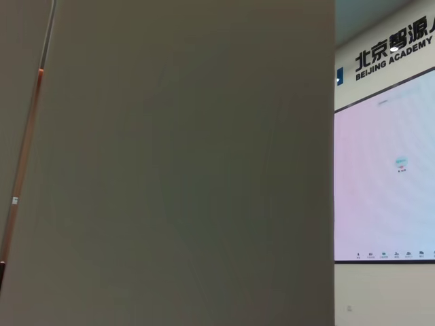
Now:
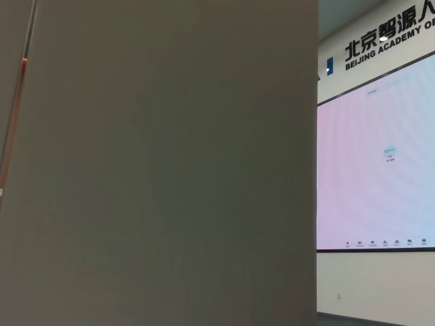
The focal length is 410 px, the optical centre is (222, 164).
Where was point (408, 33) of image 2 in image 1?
[419, 44]
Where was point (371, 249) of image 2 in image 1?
[383, 261]
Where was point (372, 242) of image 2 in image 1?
[384, 253]
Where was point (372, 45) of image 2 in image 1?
[383, 56]
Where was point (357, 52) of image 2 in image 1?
[367, 63]
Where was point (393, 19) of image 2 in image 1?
[404, 29]
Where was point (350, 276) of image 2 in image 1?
[361, 288]
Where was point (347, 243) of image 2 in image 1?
[358, 254]
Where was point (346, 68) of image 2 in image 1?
[357, 79]
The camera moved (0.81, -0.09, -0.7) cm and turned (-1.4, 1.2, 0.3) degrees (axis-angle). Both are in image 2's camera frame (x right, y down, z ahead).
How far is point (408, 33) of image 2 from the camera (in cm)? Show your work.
Match in image 1: (419, 44)
Lens distortion: small
With the camera's turn undone = (419, 44) rotated by (1.4, -1.2, -0.3) degrees = (409, 33)
Parallax in x = 409 - 408 = 1 px, too small to triangulate
Depth by eye ~ 510.9 cm
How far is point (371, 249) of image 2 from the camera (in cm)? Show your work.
Match in image 1: (383, 261)
Lens distortion: small
With the camera's turn undone = (383, 261) rotated by (1.4, -1.2, -0.3) degrees = (373, 249)
Parallax in x = 373 - 371 = 2 px, too small to triangulate
Depth by eye ~ 557.6 cm
